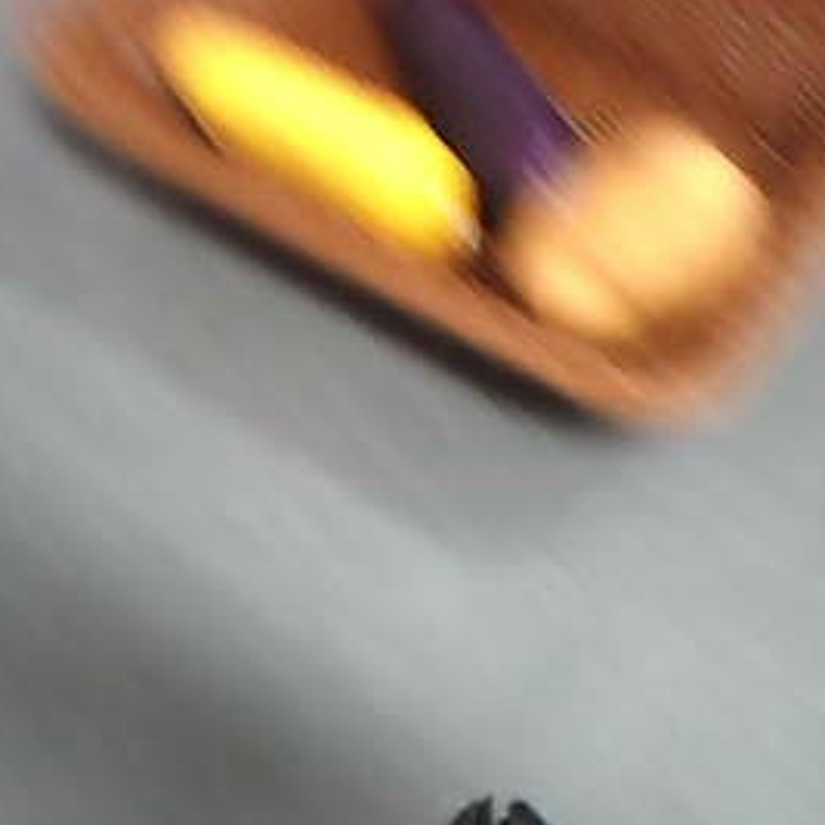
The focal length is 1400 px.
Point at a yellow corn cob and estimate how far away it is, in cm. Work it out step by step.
Position in the image: (282, 109)
Endpoints: (157, 36), (477, 215)
Span in the image = √((477 − 157)² + (215 − 36)²) = 367 px
Physical span ≈ 14.6 cm
Distance from the camera = focal length × physical span / span in the image = 1400 × 14.6 / 367 = 55.7 cm
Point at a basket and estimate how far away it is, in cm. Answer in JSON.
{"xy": [641, 7], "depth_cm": 54.6}
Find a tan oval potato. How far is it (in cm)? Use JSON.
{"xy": [653, 224], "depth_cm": 50.6}
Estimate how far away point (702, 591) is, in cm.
47.6
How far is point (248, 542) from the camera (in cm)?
49.9
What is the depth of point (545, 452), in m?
0.50
